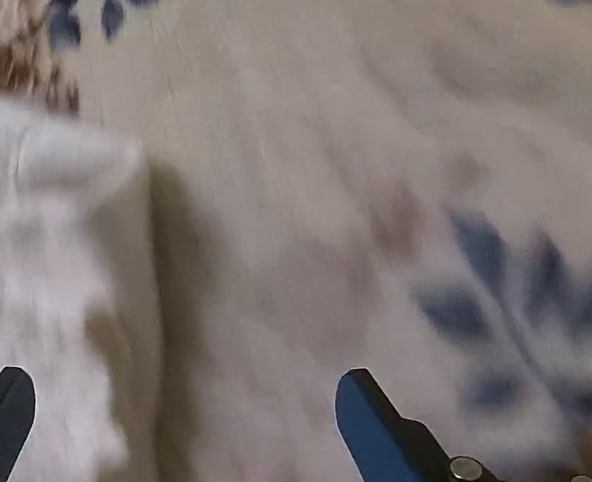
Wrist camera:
Input: Give me the depth of the spot at pixel column 74, row 131. In cm, please. Digits only.
Output: 19.7
Input: distance camera the spot at pixel column 329, row 320
In cm, please. Digits only.
Output: 16.4
Input: Depth-wise, which is further back, the spot at pixel column 346, row 117 or the spot at pixel column 512, row 96?
Output: spot at pixel column 346, row 117
